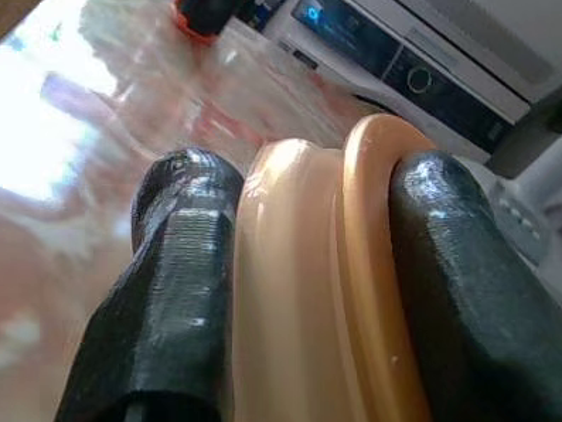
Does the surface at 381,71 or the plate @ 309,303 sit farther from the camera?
The surface at 381,71 is more distant.
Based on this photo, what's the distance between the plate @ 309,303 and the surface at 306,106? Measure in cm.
~65.7 cm
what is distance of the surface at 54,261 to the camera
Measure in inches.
About 10.9 in from the camera.
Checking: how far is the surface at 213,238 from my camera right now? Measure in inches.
Approximately 3.0 in.
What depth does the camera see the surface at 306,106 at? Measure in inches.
Its depth is about 28.1 in.
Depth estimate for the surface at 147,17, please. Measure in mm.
About 598 mm from the camera.
